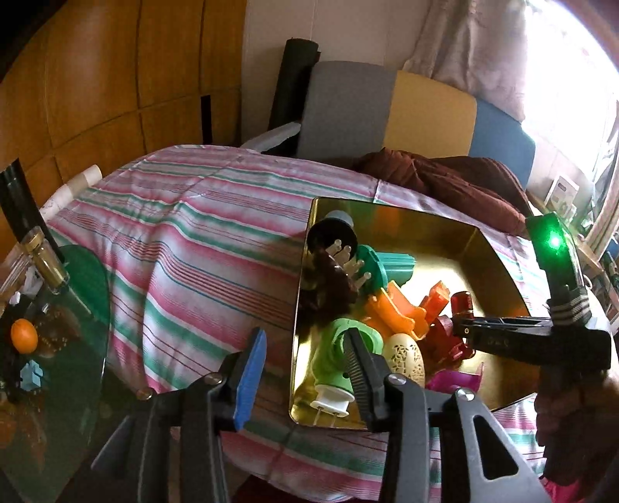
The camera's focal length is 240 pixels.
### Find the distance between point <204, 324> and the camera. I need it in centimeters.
approx. 22.0 cm

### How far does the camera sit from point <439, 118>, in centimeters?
approx. 72.0 cm

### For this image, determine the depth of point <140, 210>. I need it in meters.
approx. 0.364 m

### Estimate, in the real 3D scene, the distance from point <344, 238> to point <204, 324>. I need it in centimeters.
approx. 17.5 cm

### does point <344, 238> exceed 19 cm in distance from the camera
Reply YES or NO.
YES

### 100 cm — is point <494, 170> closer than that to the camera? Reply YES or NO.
YES

